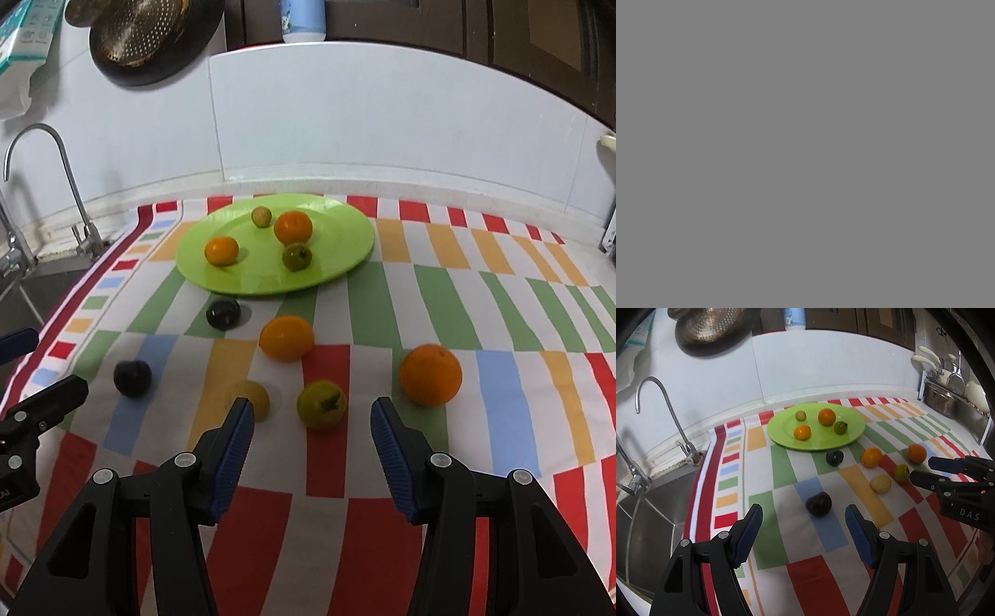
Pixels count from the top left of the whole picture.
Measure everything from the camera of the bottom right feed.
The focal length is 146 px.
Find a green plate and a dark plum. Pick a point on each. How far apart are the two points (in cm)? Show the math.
Green plate: pixel (853, 419), depth ≈ 31.5 cm
Dark plum: pixel (818, 504), depth ≈ 16.1 cm
Offset across the image ≈ 18.5 cm
Depth offset = 31.5 − 16.1 = 15.4 cm
Straight-line distance = √(offset across the image² + depth offset²) = √(18.5² + 15.4²) = 24.1 cm
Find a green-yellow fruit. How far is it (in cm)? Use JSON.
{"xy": [901, 473], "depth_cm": 17.8}
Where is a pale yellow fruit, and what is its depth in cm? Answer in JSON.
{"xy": [881, 484], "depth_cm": 17.3}
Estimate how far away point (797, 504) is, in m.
0.188
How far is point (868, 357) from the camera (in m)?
0.346
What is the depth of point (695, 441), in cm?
34.6
